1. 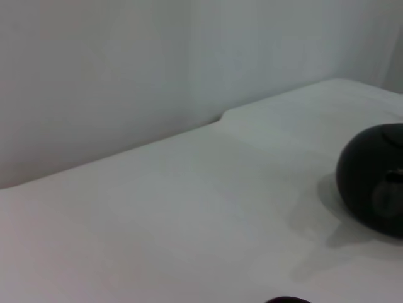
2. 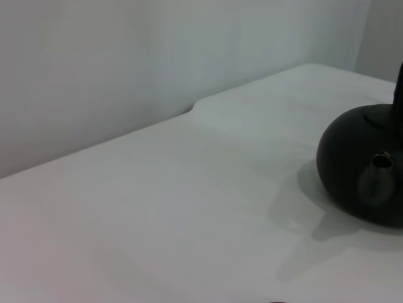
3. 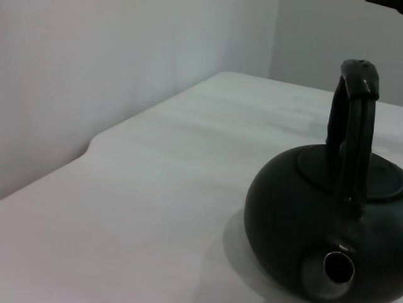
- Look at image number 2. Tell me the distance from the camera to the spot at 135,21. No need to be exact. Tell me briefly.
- Close to 46cm.
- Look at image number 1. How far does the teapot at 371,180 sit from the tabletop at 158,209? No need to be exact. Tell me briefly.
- Approximately 20cm.
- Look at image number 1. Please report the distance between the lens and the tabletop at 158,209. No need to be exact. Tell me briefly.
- Approximately 39cm.
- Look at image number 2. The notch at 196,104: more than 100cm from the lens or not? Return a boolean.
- false
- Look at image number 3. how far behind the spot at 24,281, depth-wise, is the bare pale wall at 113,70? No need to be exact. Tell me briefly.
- by 20cm
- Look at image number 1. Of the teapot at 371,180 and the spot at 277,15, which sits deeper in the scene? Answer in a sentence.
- The spot at 277,15, it's more distant.
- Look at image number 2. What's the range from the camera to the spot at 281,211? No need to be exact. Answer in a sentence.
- The spot at 281,211 sits about 36cm away.
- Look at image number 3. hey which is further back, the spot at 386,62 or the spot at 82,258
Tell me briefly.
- the spot at 386,62
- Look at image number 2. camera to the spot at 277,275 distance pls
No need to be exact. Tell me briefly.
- 29cm.
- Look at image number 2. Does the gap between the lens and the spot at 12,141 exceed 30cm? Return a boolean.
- true
